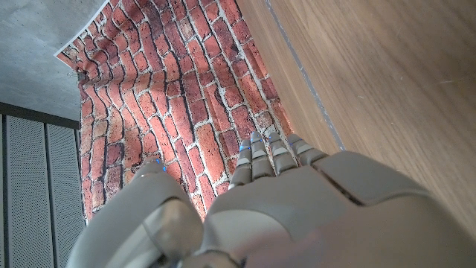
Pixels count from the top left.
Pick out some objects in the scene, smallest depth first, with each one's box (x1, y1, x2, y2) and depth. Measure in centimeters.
red brick-patterned cloth: [58, 0, 291, 220], 67.1 cm
gray perforated panel: [47, 125, 84, 267], 108.5 cm

